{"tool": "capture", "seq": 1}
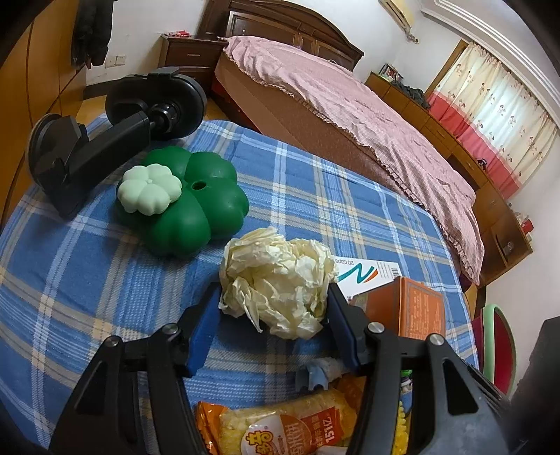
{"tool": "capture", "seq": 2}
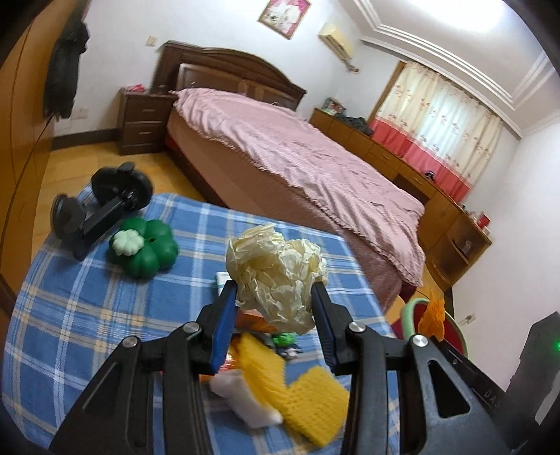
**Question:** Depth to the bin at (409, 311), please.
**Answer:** ~0.339m

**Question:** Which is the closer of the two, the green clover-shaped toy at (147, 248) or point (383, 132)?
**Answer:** the green clover-shaped toy at (147, 248)

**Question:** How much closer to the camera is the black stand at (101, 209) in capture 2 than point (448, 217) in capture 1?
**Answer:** 0.352m

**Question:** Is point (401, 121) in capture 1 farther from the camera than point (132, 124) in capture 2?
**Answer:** yes

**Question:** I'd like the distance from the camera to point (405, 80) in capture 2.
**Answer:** ~2.291m

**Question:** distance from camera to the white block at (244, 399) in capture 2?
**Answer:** ~0.135m

